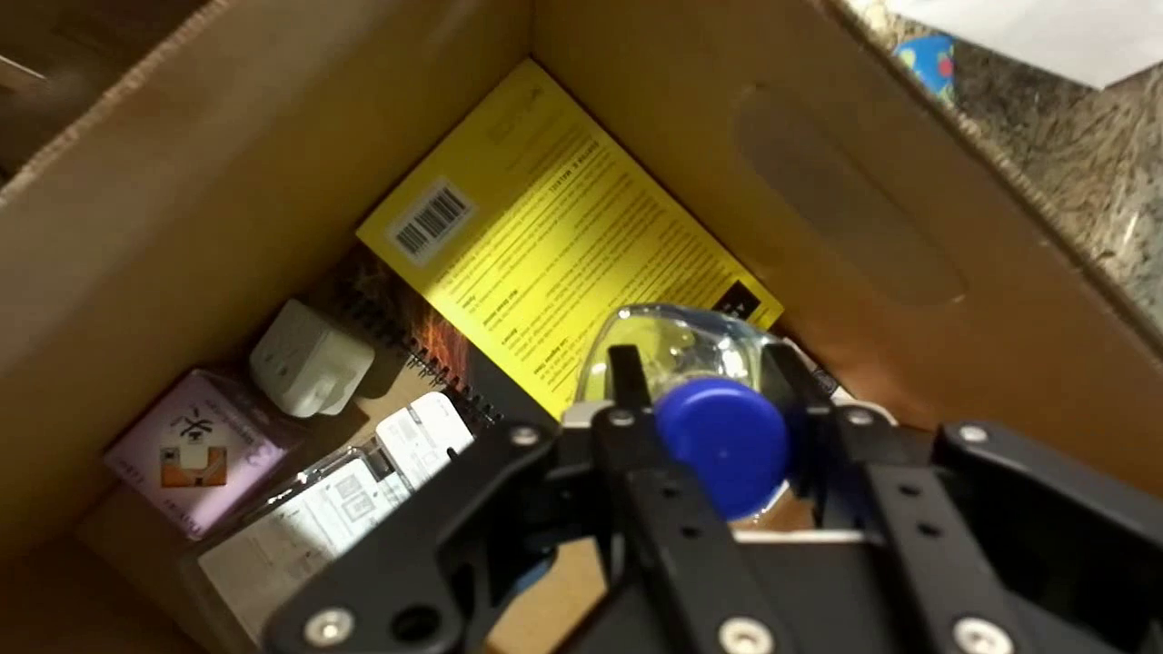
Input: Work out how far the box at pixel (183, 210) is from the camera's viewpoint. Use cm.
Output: 21 cm.
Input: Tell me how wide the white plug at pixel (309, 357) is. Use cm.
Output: 6 cm.
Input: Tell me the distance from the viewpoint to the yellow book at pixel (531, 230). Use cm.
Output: 37 cm.
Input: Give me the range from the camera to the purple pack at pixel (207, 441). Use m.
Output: 0.33 m.
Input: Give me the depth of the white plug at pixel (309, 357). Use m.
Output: 0.34 m.
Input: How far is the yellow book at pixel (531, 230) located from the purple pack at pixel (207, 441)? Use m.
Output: 0.19 m.
